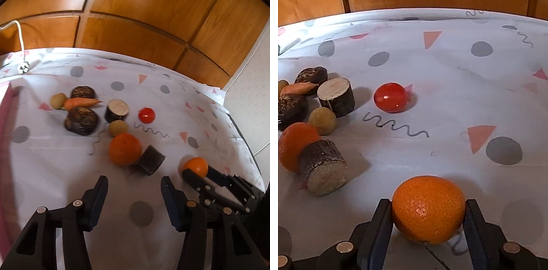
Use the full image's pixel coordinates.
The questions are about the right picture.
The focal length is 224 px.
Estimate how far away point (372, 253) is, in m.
0.074
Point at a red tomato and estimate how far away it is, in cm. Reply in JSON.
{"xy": [389, 98], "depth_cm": 19.7}
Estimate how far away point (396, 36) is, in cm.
28.7
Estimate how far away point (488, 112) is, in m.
0.200
